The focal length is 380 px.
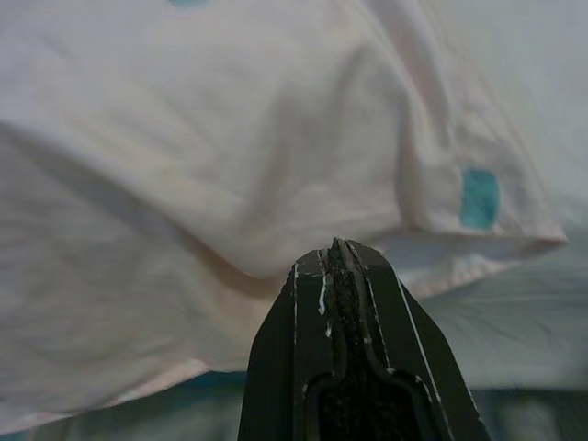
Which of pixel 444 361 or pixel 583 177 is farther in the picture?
pixel 583 177

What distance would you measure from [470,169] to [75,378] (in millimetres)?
254

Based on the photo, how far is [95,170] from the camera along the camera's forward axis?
0.148m

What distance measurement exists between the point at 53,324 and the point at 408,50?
0.228 metres

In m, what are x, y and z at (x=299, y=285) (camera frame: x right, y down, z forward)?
(0.001, 0.013, 0.077)

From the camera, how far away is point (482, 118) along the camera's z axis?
180mm

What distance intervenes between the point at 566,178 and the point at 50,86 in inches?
11.20

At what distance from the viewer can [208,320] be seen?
8.65 inches

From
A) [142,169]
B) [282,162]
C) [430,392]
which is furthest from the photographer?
[282,162]

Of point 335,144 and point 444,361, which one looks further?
point 335,144

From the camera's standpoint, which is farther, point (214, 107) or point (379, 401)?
point (214, 107)

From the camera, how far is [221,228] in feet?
0.566

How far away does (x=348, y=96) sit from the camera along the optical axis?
173 millimetres

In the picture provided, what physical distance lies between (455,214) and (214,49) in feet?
0.463

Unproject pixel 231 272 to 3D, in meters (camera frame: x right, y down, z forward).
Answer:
(-0.036, 0.028, 0.204)

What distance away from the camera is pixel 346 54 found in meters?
0.168

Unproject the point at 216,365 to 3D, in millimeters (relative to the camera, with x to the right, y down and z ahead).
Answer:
(-53, 94, 244)

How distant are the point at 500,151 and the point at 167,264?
17.6 cm

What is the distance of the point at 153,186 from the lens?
0.156 m

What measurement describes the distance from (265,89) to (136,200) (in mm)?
74

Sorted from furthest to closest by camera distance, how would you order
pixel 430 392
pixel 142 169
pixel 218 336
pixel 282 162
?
pixel 218 336
pixel 282 162
pixel 142 169
pixel 430 392

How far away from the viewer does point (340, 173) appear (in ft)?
0.618

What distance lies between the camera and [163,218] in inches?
6.64
